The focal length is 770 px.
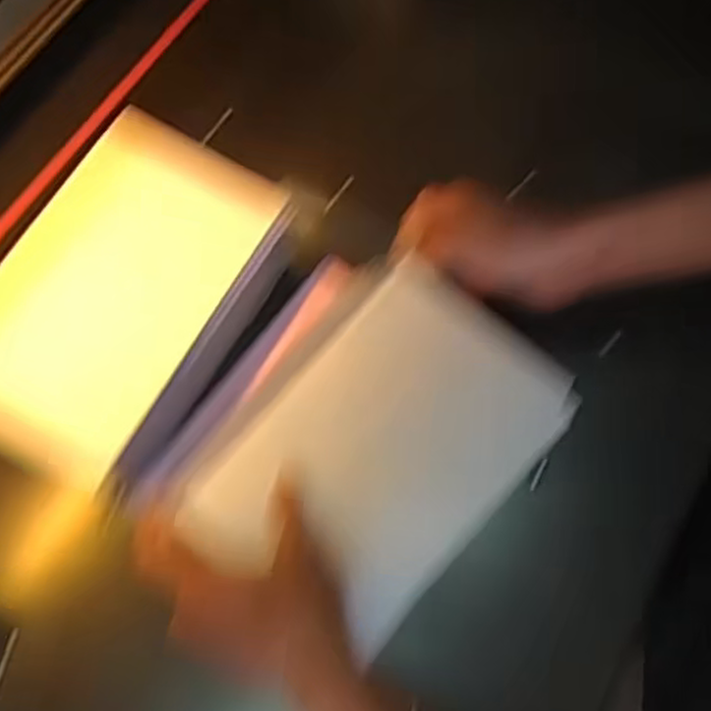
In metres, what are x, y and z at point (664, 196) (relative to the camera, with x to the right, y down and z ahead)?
(0.176, -0.091, 0.435)

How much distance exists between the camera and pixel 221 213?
56.1cm

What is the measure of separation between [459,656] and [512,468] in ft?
0.70

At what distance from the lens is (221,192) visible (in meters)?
0.56

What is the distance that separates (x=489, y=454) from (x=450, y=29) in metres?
0.41

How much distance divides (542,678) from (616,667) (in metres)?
0.06

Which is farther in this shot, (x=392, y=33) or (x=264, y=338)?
(x=392, y=33)

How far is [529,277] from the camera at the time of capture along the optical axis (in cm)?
47.0

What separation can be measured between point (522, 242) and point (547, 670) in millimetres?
349

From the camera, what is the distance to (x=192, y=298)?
569 mm

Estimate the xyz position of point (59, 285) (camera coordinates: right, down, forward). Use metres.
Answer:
(-0.206, -0.049, 0.534)

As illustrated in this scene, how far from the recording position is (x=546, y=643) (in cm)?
61.3

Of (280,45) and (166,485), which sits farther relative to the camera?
(280,45)

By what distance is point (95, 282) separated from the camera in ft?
1.78

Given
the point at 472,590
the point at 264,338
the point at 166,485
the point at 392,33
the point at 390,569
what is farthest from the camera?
the point at 392,33

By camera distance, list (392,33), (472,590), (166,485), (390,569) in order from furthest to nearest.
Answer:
(392,33)
(472,590)
(166,485)
(390,569)

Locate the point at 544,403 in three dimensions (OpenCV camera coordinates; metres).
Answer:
(0.121, 0.031, 0.492)

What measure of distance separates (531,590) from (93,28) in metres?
0.62

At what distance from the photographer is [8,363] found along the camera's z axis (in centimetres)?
51.7

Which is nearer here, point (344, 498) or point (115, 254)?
point (344, 498)

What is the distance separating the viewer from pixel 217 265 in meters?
0.57

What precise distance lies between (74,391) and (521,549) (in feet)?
1.22

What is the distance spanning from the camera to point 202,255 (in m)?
0.57
